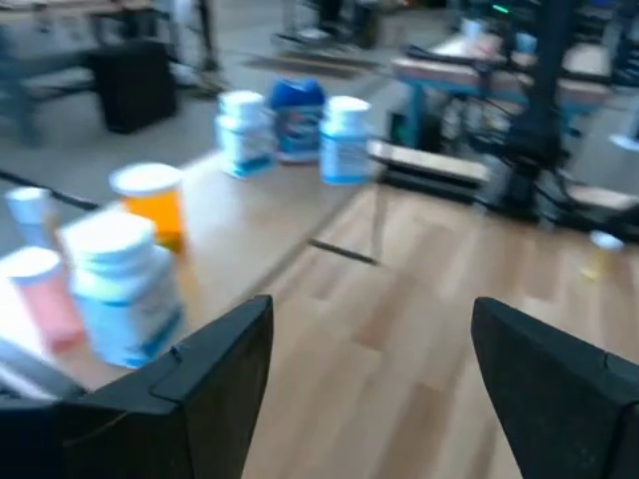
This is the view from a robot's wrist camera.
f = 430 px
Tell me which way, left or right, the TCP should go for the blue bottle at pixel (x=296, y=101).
Left
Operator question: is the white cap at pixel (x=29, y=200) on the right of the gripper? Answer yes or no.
No
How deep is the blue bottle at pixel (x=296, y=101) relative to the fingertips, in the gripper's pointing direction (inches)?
15.6 in
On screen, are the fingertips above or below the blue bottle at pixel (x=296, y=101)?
Below
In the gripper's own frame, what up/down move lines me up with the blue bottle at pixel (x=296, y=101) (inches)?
1.6 in up
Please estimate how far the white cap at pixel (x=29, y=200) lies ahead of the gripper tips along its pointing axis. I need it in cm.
17.9 cm
